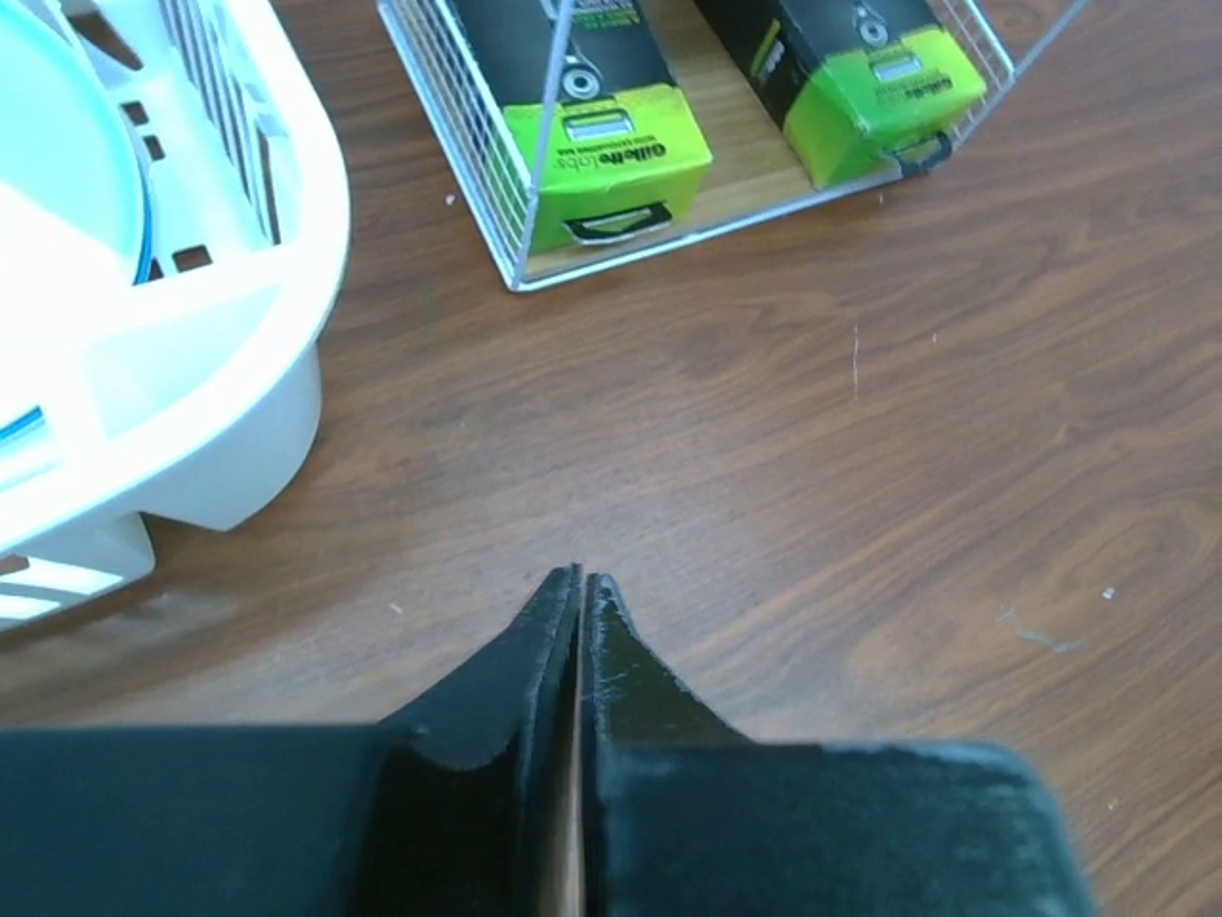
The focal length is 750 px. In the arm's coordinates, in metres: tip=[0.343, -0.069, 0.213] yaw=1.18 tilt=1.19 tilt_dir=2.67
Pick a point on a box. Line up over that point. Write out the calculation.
Box: pixel (863, 81)
Where the gripper would land: (514, 666)
Error right in the picture ~ 0.170 m
Error up in the picture ~ 0.305 m
Picture right, in the arm's axes = (cos(yaw), sin(yaw)) = (cos(1.18), sin(1.18)) = (0.381, 0.925)
Picture up, in the arm's axes = (-sin(yaw), cos(yaw)) = (-0.925, 0.381)
Move = error right * picture right + error up * picture up = 0.170 * (0.381, 0.925) + 0.305 * (-0.925, 0.381) = (-0.217, 0.273) m
Goal = tip + move = (0.343, -0.069) + (-0.217, 0.273) = (0.126, 0.204) m
Distance to move = sqrt((-0.217)**2 + 0.273**2) = 0.349 m
Already lined up (within 0.02 m)? 0.349 >= 0.02, so no
